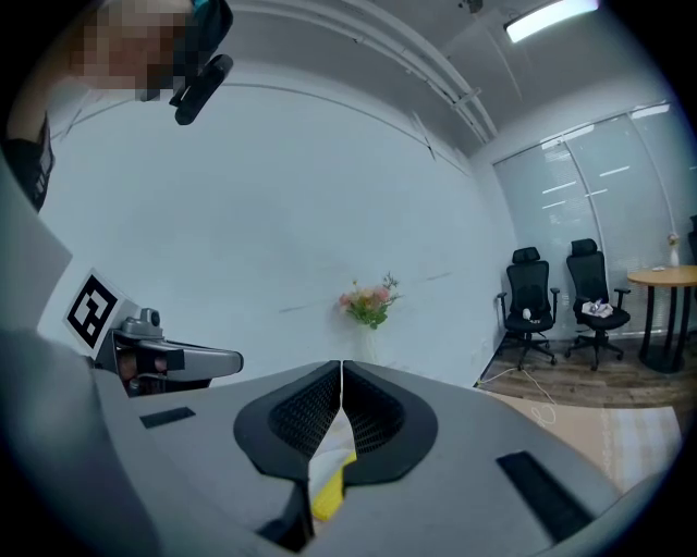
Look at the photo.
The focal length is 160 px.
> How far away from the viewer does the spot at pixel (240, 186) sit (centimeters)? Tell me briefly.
Looks like 44.7cm.
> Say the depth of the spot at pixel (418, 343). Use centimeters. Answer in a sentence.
The depth is 72.0cm.
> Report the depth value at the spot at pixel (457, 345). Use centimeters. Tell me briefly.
Looks like 91.0cm.
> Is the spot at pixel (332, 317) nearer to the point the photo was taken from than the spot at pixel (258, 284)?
No.
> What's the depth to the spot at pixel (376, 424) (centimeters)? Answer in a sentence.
It's roughly 7.1cm from the lens.
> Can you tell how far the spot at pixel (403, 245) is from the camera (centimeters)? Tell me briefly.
Roughly 74.2cm from the viewpoint.
